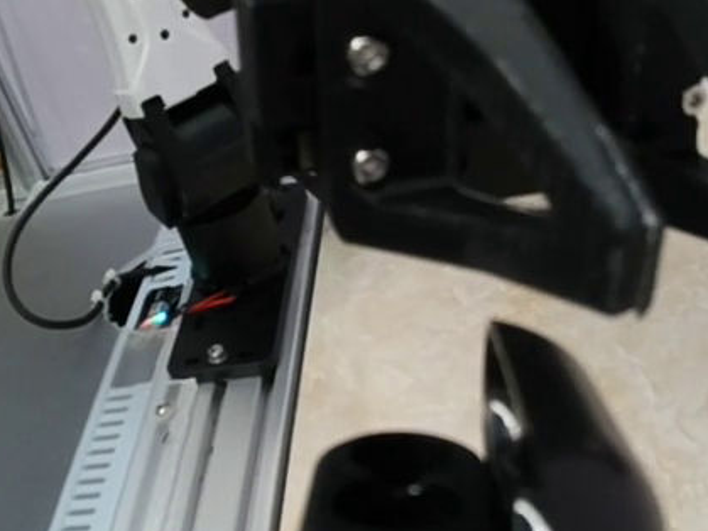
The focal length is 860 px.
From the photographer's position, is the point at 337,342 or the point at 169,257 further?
the point at 169,257

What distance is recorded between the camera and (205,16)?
285mm

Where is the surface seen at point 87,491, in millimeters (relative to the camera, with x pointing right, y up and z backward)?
(-151, -128, -470)

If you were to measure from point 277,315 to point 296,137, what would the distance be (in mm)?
373

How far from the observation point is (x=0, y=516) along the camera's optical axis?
46.8 centimetres

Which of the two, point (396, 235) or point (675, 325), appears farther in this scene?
point (675, 325)

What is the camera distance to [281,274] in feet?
1.88

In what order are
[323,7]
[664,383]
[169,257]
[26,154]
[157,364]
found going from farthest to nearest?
[26,154], [169,257], [157,364], [664,383], [323,7]

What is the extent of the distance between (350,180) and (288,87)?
0.02 meters

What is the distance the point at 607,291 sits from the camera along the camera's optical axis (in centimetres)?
10.3

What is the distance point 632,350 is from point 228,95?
269 millimetres

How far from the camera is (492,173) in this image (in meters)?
0.17

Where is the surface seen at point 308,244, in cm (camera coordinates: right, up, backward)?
(-3.2, 1.5, -61.0)

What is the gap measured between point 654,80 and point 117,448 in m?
0.41

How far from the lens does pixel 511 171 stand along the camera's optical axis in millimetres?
175

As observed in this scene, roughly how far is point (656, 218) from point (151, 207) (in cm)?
46.0

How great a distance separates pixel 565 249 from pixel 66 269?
0.61 m

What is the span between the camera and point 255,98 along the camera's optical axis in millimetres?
165

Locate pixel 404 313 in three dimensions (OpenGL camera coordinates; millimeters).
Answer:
(31, -30, -528)

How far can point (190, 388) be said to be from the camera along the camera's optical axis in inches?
20.36

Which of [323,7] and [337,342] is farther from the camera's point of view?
[337,342]

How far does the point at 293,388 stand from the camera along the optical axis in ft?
1.65

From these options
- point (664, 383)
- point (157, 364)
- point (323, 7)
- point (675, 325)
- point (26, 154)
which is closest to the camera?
point (323, 7)
